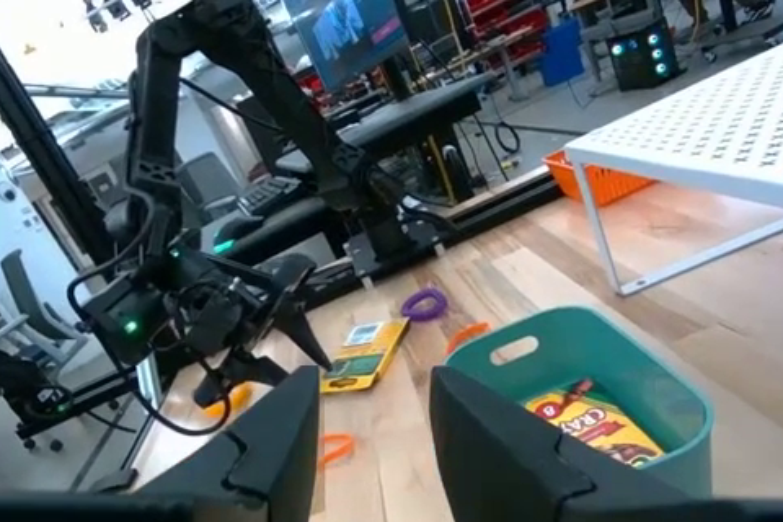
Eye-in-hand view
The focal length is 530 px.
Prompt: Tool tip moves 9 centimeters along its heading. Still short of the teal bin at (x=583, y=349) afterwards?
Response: Yes

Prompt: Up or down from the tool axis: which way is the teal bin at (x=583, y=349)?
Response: Down

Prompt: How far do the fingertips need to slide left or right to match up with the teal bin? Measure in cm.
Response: Right: 15.7 centimeters

